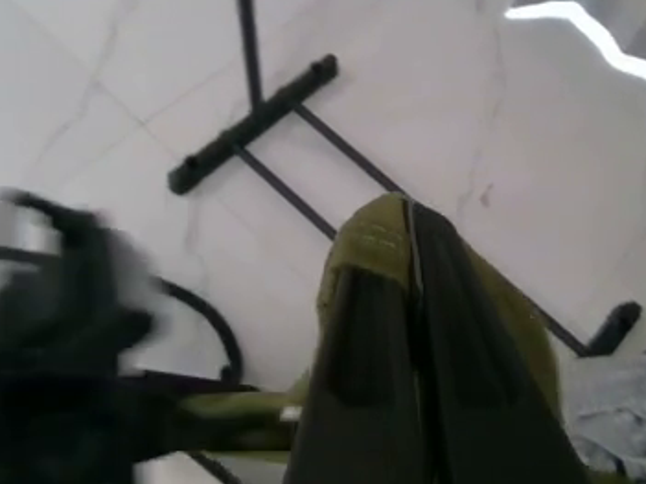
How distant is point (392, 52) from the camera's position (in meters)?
1.22

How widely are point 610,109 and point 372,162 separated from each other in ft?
1.67

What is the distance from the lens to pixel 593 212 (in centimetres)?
107.7

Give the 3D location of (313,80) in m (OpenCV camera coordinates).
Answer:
(-0.017, -0.313, 1.148)

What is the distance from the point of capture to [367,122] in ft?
3.75

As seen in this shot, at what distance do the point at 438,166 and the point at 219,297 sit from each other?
46.5cm

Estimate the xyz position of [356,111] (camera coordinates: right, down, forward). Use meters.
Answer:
(0.065, -0.253, 1.151)

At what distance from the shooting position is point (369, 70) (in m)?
1.19

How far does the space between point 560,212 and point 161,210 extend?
72.0 centimetres

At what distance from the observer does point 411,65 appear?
1203mm

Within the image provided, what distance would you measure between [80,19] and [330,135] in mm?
581

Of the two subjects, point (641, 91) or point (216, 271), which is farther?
point (641, 91)

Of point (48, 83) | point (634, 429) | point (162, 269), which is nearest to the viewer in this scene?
point (634, 429)

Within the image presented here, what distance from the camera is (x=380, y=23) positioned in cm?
124.7

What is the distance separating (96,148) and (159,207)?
173mm

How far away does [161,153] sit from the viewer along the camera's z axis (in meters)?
1.10

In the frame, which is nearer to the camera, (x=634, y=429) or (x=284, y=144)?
(x=634, y=429)

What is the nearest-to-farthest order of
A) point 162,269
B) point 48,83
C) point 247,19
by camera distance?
point 247,19 → point 162,269 → point 48,83

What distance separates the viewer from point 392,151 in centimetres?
111.6

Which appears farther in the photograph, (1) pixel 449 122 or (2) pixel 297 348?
(1) pixel 449 122

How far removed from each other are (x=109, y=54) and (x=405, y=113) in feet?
1.96

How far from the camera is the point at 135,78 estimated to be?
1.17 metres

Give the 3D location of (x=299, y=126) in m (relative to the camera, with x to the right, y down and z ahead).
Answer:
(-0.045, -0.219, 1.128)
